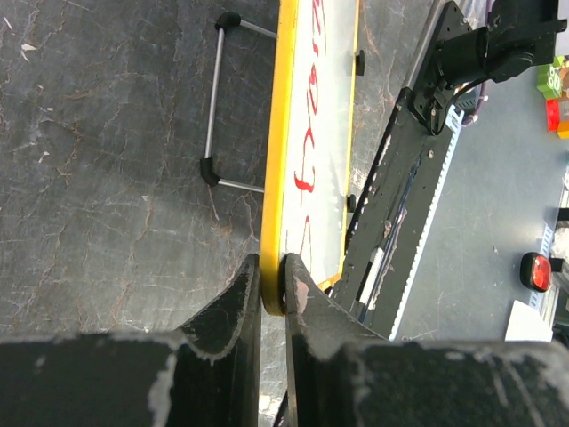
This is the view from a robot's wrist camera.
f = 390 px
1. Now determine: point (84,309) or point (197,244), which is farther from the camera?
point (197,244)
2. What's the straight distance from point (204,173) over to point (84,309)? Measure in centimetres. Number only.
14.2
3. Tell me the distance from the viewpoint to point (73,307). Measure in centimetres. Number only.
27.1
4. Report the depth value at point (204,173). Measure in centimetres. Number only.
33.1
